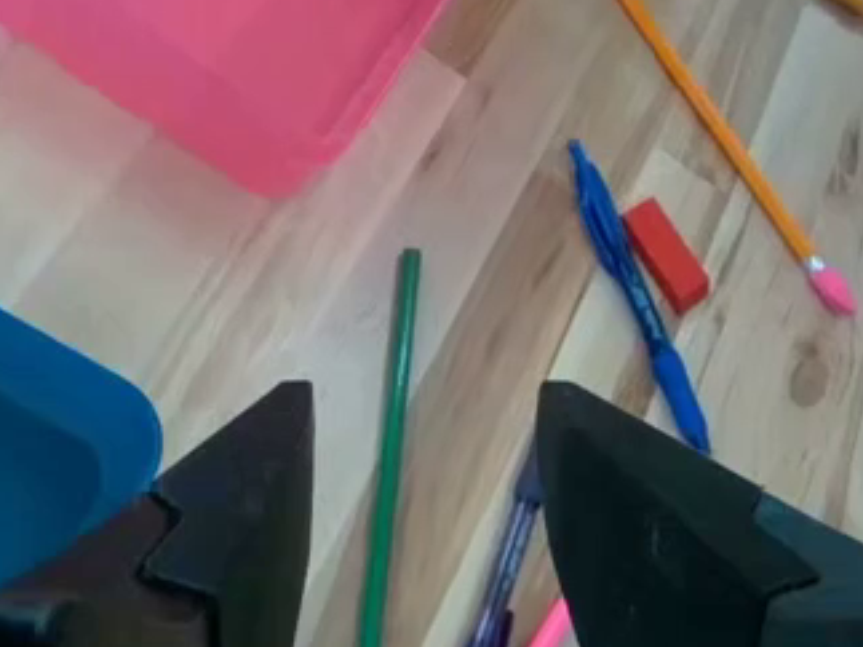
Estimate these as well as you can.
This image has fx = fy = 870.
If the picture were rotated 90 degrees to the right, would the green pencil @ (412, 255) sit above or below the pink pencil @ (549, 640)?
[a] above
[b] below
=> a
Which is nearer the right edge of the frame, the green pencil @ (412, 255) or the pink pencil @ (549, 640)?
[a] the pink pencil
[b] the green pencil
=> a
